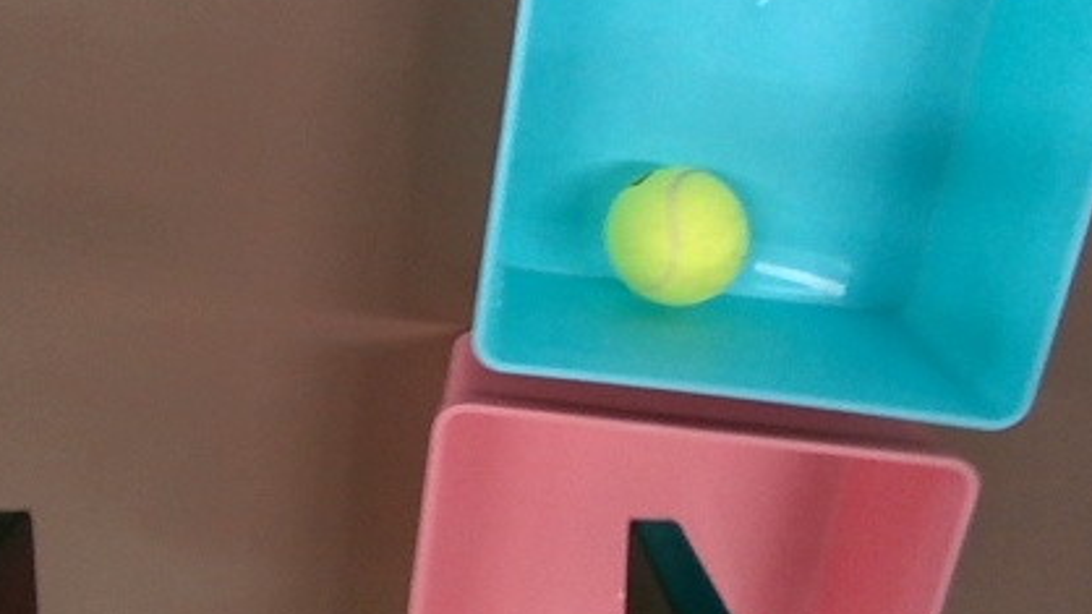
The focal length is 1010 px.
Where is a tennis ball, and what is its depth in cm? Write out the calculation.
Position in the image: (675, 233)
Edge pixels: (604, 236), (748, 236)
Size in the image = 748 - 604 = 144 px
Actual size ~ 6.6 cm
Depth = focal length * actual size / size in the image = 1010 * 6.6 / 144 = 46.3 cm
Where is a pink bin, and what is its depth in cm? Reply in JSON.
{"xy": [826, 536], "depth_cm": 55.6}
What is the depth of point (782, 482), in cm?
55.1
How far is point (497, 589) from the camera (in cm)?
57.7
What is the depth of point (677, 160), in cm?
51.3
